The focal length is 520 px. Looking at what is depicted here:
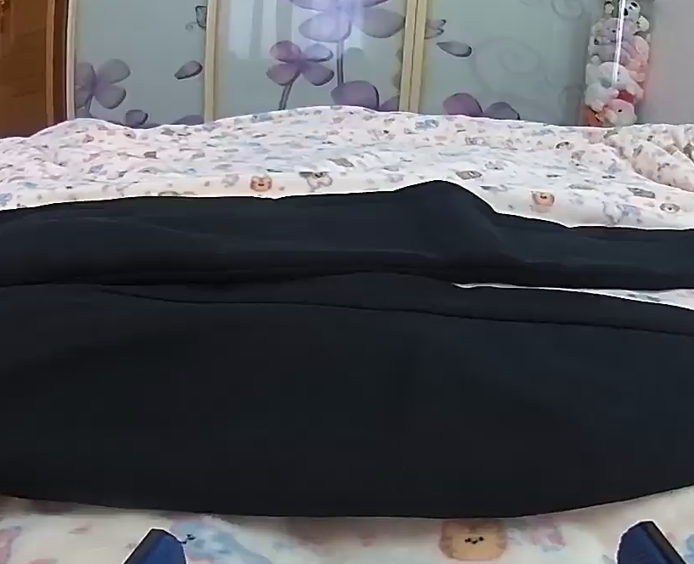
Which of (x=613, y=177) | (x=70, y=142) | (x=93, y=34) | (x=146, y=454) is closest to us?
(x=146, y=454)

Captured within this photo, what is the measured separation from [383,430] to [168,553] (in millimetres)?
106

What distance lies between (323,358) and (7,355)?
6.27 inches

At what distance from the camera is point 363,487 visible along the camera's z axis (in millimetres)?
162

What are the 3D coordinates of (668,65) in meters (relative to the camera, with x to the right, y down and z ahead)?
(1.158, -0.884, 1.591)

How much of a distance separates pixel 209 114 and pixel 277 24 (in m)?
0.486

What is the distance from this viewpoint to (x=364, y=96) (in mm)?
2148

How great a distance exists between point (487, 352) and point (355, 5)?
2.146 metres

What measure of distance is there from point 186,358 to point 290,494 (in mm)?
91

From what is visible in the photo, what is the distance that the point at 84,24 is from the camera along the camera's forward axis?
203.0 cm

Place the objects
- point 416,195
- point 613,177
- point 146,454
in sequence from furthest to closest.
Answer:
point 613,177 → point 416,195 → point 146,454

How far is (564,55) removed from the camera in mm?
2016

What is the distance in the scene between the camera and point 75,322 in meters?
0.248

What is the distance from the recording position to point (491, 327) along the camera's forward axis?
10.32 inches

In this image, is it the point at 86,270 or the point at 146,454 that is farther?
the point at 86,270

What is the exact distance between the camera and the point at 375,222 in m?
0.404

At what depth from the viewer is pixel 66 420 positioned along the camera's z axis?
0.190 m

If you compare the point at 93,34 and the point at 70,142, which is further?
the point at 93,34

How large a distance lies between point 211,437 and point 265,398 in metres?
0.031

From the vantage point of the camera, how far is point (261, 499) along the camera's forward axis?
6.23 inches

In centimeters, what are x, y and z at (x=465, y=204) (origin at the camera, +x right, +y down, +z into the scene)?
(9.6, -6.6, 42.2)

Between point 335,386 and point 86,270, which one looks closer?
point 335,386

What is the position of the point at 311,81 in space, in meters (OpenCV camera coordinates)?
(-0.166, -0.862, 2.132)
